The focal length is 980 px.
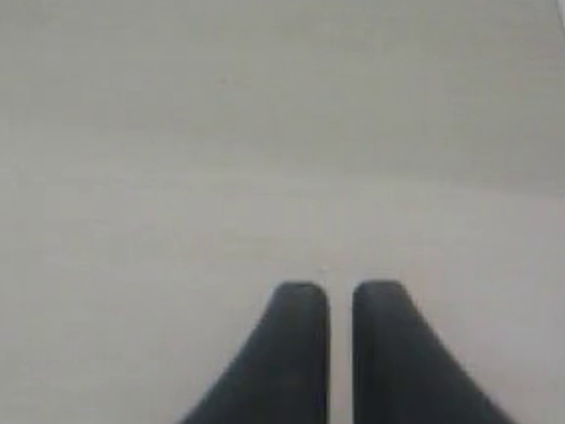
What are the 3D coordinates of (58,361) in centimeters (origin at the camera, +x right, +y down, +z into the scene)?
(-8.5, 5.6, 38.7)

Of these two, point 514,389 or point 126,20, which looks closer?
point 514,389

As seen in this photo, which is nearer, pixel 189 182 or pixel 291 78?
pixel 189 182

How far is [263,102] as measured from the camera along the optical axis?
0.55m

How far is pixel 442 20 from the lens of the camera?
634 mm

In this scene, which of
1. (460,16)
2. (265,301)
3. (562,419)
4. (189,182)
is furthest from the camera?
(460,16)

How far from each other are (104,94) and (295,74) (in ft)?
0.36

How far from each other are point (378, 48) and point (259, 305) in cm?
24.6

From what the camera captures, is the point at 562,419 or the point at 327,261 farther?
the point at 327,261

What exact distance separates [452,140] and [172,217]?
155 mm

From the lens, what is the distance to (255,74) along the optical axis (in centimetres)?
57.6

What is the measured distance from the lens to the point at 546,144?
50.6 cm

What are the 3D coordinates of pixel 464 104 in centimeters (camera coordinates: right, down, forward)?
(10.2, -6.0, 54.3)

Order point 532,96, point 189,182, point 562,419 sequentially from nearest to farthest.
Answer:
1. point 562,419
2. point 189,182
3. point 532,96

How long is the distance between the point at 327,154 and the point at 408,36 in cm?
15.0

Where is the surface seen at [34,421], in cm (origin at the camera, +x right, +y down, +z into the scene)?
(-8.7, 7.3, 36.3)

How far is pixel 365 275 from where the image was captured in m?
0.42

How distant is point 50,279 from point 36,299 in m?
0.01

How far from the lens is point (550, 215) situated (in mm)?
454

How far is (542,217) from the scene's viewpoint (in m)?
0.45

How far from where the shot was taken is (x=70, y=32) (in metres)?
0.62

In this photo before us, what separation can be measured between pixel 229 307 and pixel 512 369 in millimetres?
116

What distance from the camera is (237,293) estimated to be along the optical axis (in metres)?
0.42
